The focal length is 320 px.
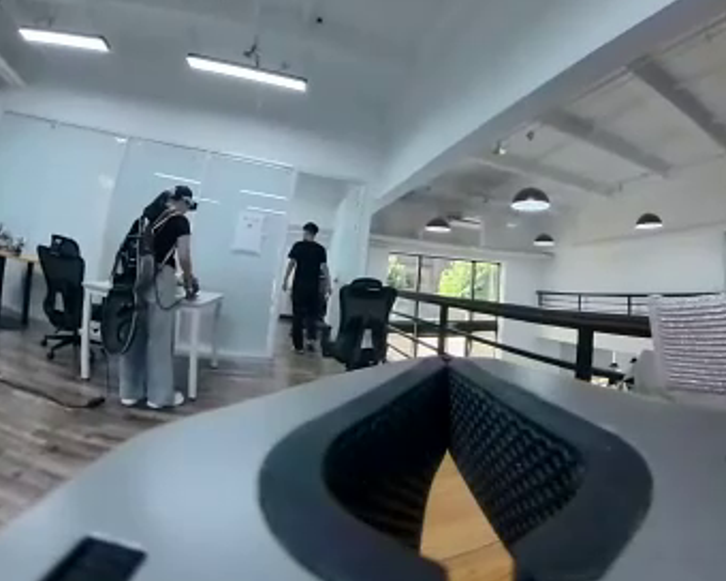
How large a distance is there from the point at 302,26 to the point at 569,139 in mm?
4405

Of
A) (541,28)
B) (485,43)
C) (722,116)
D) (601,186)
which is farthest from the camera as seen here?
(601,186)

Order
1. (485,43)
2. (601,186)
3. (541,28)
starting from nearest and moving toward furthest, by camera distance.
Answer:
(541,28) < (485,43) < (601,186)

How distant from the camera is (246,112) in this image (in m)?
3.81

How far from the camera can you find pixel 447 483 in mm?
554

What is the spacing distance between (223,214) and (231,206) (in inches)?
5.69

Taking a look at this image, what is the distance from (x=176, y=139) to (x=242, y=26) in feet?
5.19

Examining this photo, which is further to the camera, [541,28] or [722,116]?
[722,116]

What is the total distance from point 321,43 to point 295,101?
1049 millimetres

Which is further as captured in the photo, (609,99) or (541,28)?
(609,99)

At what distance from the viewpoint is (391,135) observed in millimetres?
3962

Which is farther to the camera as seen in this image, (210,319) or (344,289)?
(210,319)

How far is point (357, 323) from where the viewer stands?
2.85 meters

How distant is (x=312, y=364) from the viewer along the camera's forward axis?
4.10 m

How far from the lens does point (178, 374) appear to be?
3072mm

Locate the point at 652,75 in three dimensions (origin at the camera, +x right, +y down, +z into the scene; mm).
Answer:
(3511, -2512, 2292)

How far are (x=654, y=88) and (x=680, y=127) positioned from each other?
1622mm

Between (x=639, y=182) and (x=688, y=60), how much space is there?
12.564 ft

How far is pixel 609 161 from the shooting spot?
4.46 metres

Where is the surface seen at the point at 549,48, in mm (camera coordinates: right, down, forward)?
(934, -1245, 1154)

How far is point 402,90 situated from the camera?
3.68m

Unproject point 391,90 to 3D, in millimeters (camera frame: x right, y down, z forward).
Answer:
(278, -2637, 3748)

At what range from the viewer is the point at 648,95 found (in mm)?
2651
